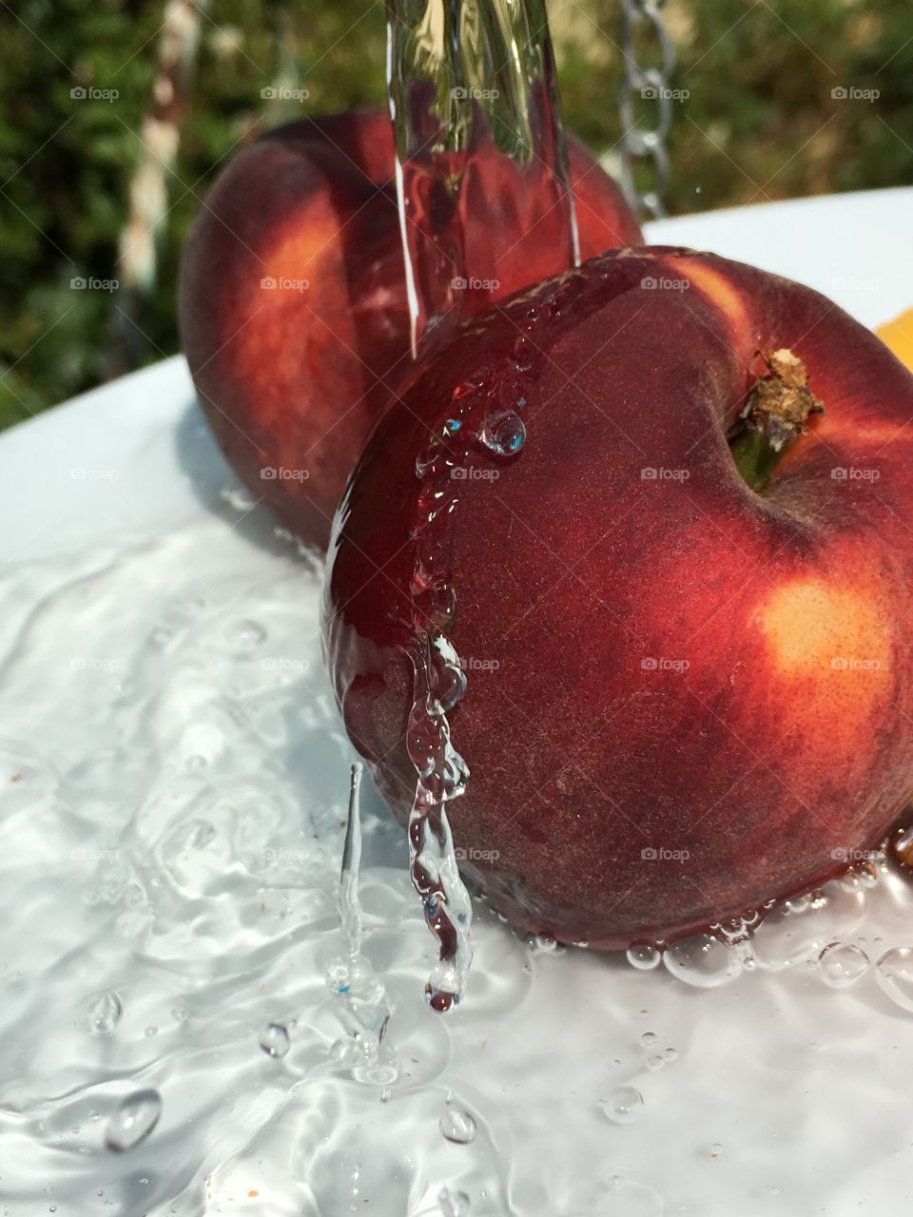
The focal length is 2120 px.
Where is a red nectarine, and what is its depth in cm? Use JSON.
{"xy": [330, 297], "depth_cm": 28.6}
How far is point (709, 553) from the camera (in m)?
0.222
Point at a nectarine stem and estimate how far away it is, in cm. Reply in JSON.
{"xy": [772, 416], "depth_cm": 23.3}
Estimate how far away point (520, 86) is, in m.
0.274
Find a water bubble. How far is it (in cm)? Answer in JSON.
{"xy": [703, 960], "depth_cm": 25.2}
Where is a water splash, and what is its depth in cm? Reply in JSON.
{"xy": [359, 969], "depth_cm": 25.5}
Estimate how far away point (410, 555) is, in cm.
23.2
